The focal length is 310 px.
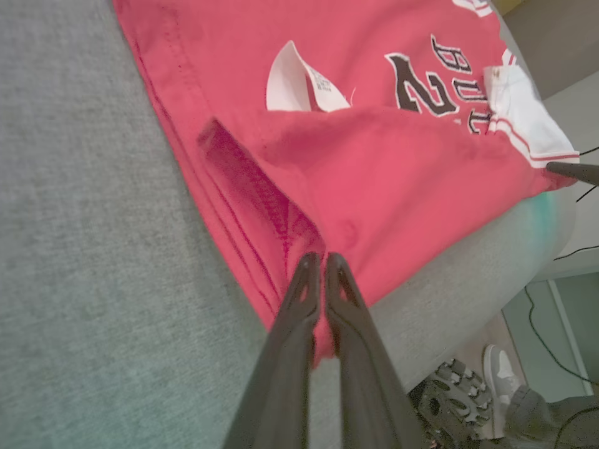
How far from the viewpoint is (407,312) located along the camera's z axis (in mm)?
181

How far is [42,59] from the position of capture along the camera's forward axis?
0.109 meters

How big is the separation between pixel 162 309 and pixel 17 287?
0.136ft

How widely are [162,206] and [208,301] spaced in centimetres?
4.0

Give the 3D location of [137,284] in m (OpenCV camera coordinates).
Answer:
(-0.057, 0.021, 0.110)

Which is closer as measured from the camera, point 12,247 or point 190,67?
point 12,247

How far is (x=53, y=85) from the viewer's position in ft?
0.358

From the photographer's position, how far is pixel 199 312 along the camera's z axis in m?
0.119

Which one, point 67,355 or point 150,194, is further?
point 150,194

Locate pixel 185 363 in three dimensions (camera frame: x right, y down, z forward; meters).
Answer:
(-0.042, 0.052, 0.114)

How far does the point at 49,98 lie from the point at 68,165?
24mm

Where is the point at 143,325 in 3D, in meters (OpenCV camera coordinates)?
(-0.054, 0.036, 0.108)

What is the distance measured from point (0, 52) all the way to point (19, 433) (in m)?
0.119

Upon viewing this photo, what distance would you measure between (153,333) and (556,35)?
100.9 centimetres

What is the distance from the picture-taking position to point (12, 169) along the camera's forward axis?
98 millimetres

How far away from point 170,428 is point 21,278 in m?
0.069

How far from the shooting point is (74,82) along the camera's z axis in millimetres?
113

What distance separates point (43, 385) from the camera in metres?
0.091

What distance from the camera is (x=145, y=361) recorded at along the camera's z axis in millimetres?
107

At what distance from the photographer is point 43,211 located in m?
0.099

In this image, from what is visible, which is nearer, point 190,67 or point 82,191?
point 82,191
